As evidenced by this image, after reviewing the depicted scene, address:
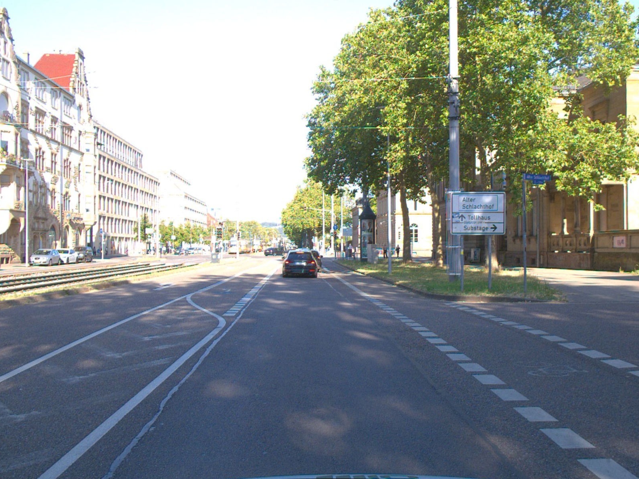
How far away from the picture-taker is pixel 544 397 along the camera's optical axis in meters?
6.13

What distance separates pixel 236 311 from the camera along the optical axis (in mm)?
14508

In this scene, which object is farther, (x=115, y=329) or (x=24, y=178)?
(x=24, y=178)

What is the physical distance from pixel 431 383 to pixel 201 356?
321cm

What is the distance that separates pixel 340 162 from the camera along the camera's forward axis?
49.5m

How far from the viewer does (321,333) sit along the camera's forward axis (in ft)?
34.6

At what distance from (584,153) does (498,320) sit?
17421mm

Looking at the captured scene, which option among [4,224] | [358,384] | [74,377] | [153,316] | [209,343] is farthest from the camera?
[4,224]

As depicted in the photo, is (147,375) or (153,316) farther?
(153,316)

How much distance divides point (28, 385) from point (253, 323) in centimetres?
573

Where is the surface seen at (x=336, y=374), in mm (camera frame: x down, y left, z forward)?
(1454, -189, 7292)

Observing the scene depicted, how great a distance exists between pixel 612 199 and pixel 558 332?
2519cm

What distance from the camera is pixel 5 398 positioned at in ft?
20.6

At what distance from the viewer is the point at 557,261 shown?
1380 inches

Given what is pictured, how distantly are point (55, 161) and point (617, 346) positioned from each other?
235 feet

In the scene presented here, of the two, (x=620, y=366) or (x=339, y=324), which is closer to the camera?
(x=620, y=366)

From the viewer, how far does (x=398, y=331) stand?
1083 cm

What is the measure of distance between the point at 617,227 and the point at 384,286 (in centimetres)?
1399

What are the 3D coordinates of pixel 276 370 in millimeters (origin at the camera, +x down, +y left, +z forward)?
(1447, 490, 7480)

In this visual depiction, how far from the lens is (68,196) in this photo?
7565cm

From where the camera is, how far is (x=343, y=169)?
5374 centimetres

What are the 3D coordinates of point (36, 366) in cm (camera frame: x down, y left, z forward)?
(145, 339, 781)

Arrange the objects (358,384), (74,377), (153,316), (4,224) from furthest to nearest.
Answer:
(4,224)
(153,316)
(74,377)
(358,384)
